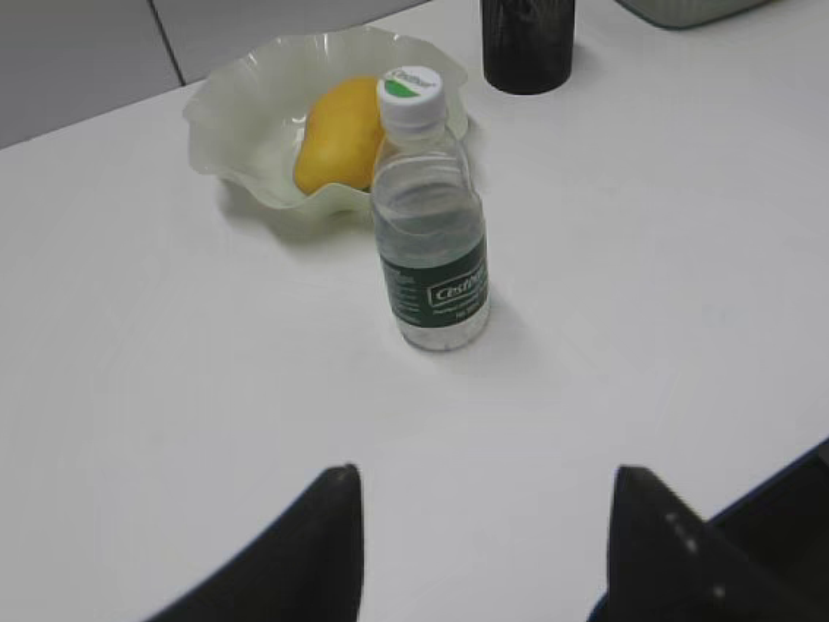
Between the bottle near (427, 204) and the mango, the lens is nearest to the bottle.
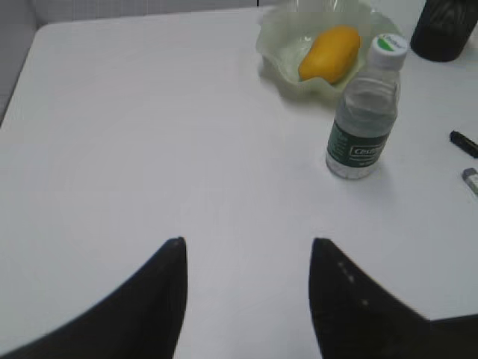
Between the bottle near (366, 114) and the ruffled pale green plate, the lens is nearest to the bottle.
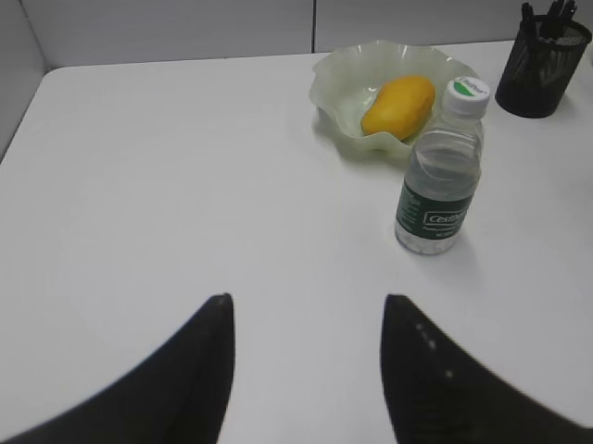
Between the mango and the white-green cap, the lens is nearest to the white-green cap.
